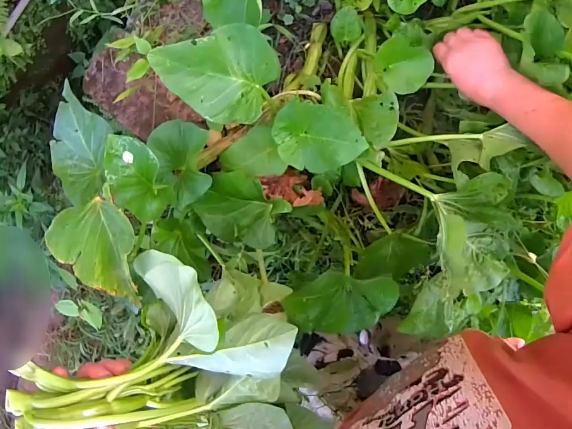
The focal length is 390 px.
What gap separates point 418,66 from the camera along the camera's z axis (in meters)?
0.42

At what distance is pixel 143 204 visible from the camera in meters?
0.43

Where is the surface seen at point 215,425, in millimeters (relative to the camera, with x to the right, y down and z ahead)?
(-84, 207, 345)

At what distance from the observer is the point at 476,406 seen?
0.23m

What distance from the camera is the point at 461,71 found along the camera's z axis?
0.41m

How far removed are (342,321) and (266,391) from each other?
0.457ft

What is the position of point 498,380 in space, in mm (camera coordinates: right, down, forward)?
(148, 130, 240)

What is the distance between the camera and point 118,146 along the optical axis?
0.40m

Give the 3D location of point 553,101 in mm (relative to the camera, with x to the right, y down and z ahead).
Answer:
(261, -111, 306)

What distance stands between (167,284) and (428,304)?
34.8 cm

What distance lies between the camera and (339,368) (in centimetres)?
63.2

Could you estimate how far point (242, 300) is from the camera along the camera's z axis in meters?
0.39

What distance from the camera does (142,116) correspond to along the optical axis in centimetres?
56.3

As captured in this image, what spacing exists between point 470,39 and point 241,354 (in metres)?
0.44

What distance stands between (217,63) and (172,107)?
21.1 centimetres

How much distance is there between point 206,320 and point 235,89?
24.9 centimetres

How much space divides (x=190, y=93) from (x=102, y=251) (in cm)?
21.5

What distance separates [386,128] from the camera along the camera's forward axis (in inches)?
16.58
